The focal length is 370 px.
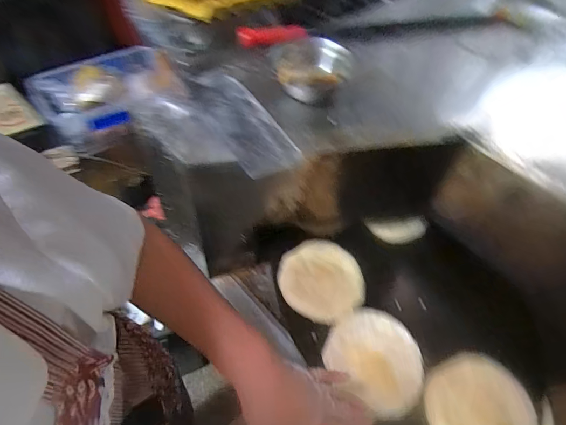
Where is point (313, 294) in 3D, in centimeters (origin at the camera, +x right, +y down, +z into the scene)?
(5.1, 13.7, 61.0)

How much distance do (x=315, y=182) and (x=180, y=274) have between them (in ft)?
0.715

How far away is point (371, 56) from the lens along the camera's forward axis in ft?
2.443

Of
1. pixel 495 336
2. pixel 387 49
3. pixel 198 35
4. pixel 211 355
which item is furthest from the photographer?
pixel 198 35

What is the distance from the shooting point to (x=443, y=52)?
777 millimetres

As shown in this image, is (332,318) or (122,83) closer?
(332,318)

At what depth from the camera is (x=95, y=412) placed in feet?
0.891

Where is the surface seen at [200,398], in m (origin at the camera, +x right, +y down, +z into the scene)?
(-0.299, 0.677, 1.326)

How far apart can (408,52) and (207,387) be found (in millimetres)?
1267

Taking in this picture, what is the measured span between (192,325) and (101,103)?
26.44 inches

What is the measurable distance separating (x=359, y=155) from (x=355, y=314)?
0.265 metres

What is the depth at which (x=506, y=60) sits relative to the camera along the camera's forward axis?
2.627 feet

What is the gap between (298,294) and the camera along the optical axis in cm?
61.2

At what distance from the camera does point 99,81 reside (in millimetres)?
867

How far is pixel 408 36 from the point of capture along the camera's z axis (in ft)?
2.390

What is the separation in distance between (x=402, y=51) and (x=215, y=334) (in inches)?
26.66

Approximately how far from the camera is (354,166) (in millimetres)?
637

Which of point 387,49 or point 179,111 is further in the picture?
point 387,49

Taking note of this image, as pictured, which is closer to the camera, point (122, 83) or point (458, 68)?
point (458, 68)

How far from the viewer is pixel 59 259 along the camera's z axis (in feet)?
0.730

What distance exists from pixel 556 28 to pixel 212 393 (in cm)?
144.8

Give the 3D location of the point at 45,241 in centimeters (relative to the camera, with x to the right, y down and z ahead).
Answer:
(-14.2, 1.7, 21.7)

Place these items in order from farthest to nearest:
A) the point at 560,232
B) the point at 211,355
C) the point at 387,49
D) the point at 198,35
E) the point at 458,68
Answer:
the point at 198,35, the point at 458,68, the point at 387,49, the point at 560,232, the point at 211,355
